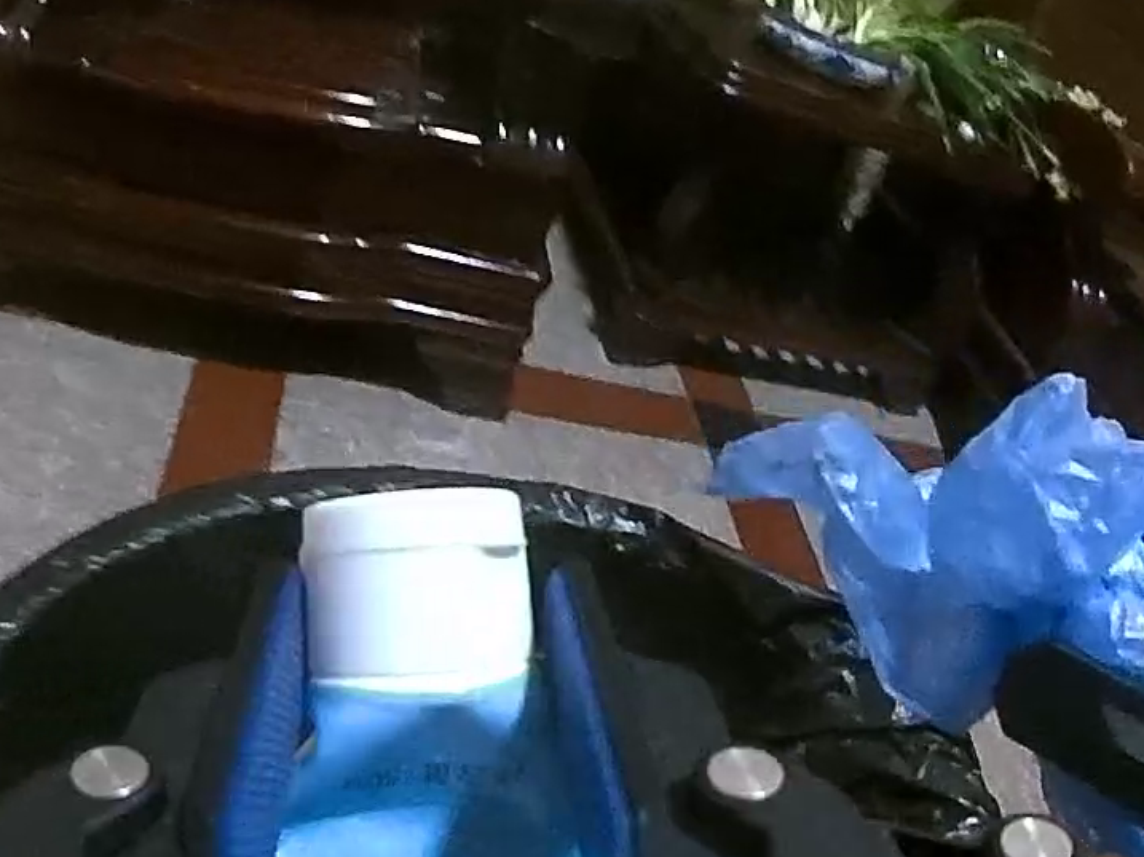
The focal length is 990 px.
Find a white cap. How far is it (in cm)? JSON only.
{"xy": [415, 578], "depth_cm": 10.7}
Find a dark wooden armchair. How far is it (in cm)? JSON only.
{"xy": [246, 67], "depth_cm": 116.3}
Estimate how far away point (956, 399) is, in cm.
155.3
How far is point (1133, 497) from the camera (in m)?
0.12
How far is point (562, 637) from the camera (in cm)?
10.4
